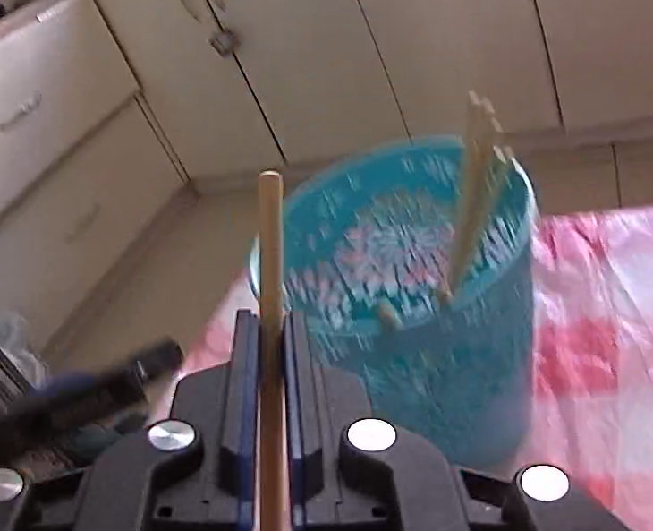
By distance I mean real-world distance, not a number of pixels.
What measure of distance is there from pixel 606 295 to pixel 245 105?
120.3 centimetres

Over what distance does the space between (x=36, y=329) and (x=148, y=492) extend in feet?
4.36

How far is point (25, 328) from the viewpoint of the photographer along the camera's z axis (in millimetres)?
1010

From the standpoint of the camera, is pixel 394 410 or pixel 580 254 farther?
pixel 580 254

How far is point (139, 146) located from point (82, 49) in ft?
1.10

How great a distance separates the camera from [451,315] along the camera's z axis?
20.6cm

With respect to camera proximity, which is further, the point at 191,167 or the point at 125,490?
the point at 191,167

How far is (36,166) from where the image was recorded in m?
1.17

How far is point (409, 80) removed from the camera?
1.18 m

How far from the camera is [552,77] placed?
1.05 metres

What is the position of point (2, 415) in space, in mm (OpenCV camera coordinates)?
(-126, 64, 186)

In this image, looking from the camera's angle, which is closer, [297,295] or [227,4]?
[297,295]

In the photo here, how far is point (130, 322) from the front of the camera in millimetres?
1325

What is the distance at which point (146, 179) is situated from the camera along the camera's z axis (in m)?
1.53

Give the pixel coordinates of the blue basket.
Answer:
(414,301)

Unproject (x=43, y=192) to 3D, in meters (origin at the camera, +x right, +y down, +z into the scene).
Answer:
(-0.689, -0.166, 1.210)

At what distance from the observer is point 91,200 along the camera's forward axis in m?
1.36

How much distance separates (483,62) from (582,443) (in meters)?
0.98
